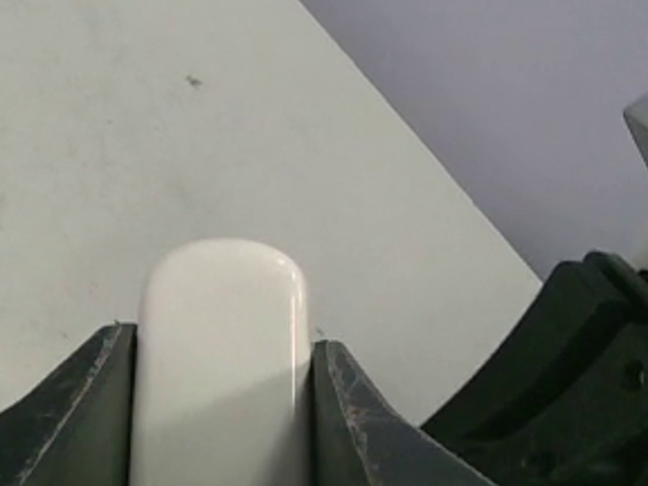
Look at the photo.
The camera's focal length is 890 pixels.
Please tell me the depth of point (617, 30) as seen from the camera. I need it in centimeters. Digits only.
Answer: 70.4
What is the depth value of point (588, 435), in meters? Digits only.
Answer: 0.223
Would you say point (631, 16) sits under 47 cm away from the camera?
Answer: no
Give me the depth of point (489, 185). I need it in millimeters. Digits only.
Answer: 809
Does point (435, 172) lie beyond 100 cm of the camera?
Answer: no
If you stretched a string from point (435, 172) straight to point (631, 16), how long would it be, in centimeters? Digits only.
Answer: 19.1
